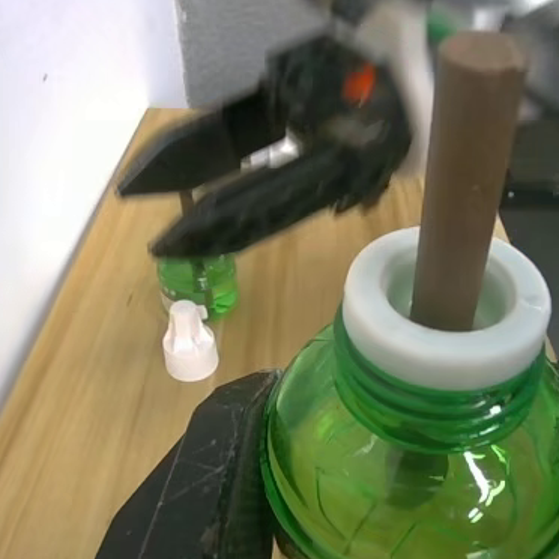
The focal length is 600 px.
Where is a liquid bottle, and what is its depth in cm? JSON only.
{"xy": [426, 486], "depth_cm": 6.9}
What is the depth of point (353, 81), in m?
0.197
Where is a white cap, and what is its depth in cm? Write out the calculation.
Pixel: (191, 344)
Endpoints: (181, 300), (195, 380)
Size in pixels = sqrt((195 - 181)^2 + (380 - 300)^2) = 81 px
True size: about 4.0 cm
Distance = focal length * true size / size in pixels = 600 * 4.0 / 81 = 29.6 cm
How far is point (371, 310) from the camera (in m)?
0.064
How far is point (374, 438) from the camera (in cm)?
6.9
